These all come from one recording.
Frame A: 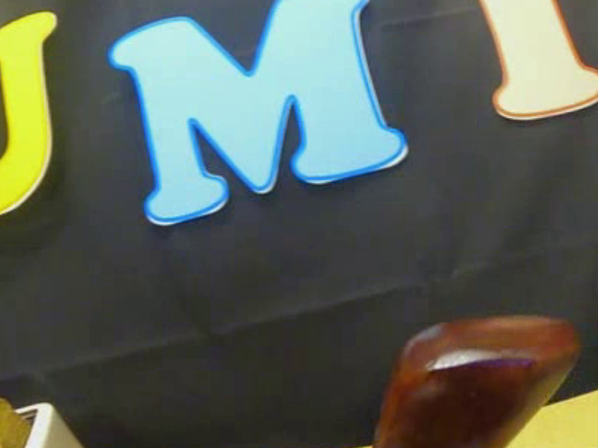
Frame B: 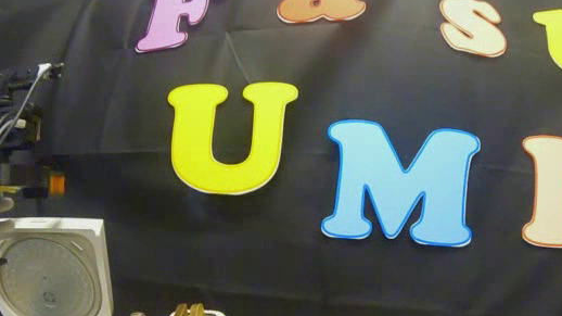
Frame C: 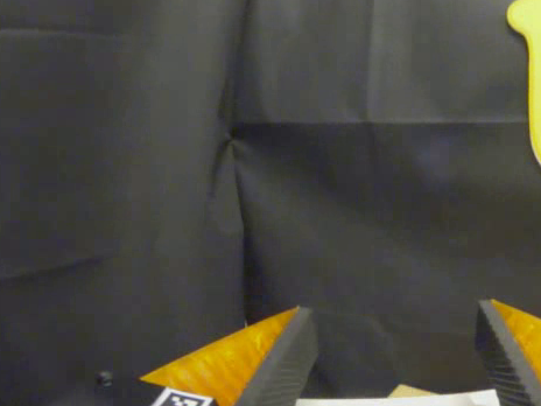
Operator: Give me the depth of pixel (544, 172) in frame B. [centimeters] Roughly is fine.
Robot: approx. 66 cm
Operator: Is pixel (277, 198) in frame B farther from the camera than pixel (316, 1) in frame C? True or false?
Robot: true
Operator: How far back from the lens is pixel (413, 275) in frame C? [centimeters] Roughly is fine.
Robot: approx. 57 cm
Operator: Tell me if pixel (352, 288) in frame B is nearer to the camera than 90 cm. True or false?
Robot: true
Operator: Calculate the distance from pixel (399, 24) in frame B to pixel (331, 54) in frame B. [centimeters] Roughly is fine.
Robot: approx. 21 cm
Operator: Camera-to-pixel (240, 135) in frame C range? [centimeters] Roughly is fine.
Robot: approx. 75 cm
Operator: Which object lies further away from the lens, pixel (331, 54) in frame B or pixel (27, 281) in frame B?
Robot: pixel (331, 54) in frame B
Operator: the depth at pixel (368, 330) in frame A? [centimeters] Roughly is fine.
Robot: approx. 59 cm
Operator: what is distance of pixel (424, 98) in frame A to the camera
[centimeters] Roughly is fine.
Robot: approx. 57 cm
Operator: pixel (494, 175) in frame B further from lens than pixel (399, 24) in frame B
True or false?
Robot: false
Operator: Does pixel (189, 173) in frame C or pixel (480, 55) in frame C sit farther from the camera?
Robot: pixel (189, 173) in frame C
